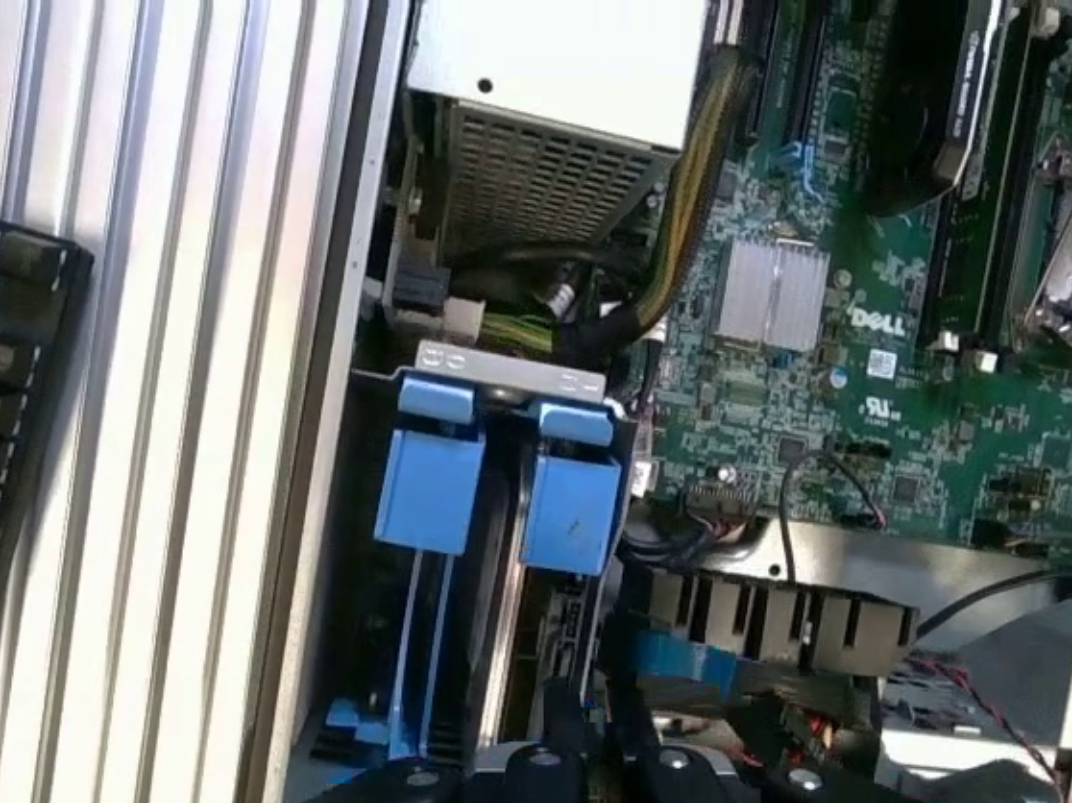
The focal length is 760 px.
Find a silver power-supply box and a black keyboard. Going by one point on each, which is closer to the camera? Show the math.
Silver power-supply box: at (563, 97), depth ≈ 16.4 cm
Black keyboard: at (4, 287), depth ≈ 28.0 cm
Compare the depths: 16.4 < 28.0
Closer: silver power-supply box
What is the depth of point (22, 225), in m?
0.304
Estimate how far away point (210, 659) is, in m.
0.330
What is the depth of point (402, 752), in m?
0.201
